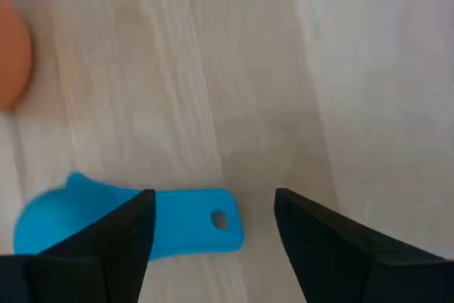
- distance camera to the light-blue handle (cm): 13
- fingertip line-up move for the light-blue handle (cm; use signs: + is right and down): (-1, 2)
